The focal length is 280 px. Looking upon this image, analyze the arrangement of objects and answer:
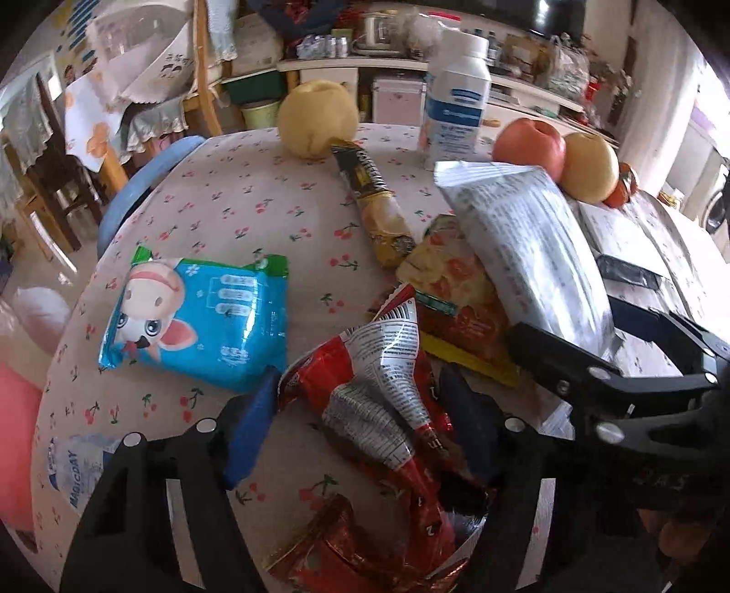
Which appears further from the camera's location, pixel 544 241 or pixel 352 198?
pixel 352 198

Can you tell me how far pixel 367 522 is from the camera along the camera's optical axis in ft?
0.287

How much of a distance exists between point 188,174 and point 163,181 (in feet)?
0.122

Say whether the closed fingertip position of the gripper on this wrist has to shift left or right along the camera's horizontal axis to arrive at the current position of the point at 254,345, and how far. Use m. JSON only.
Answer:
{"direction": "left", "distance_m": 0.048}

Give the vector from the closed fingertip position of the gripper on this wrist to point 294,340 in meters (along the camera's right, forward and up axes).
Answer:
(-0.033, 0.006, 0.013)

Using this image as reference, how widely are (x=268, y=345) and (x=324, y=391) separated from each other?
0.041 m

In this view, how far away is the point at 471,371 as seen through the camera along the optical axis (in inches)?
4.93

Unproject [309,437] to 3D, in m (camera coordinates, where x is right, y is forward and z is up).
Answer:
(-0.022, 0.109, -0.060)

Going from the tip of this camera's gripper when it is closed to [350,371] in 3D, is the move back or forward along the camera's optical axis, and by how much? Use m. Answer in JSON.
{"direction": "back", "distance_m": 0.031}

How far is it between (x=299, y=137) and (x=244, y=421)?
23.0 cm

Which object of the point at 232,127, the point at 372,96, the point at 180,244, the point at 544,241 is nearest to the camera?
the point at 544,241

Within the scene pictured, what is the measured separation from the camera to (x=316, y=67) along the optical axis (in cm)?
85.3

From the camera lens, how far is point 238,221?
19.3cm

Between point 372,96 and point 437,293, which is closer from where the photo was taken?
point 437,293

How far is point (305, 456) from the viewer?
0.104 metres

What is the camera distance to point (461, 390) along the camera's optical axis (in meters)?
0.089

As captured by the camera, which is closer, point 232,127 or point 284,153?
point 284,153

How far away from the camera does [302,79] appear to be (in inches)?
35.61

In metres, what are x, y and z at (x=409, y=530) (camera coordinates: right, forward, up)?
(0.020, 0.083, -0.095)

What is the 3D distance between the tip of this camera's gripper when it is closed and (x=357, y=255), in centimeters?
7.3

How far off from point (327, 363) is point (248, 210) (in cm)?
15.7

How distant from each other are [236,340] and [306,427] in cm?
4.9

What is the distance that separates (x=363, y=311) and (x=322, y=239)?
0.061m

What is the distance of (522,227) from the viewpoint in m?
0.108

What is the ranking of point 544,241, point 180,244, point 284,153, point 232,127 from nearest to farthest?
point 544,241, point 180,244, point 284,153, point 232,127

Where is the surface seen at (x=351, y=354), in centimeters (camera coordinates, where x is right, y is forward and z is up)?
(-0.3, 10.1, -2.1)

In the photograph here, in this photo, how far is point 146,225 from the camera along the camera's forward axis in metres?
0.199
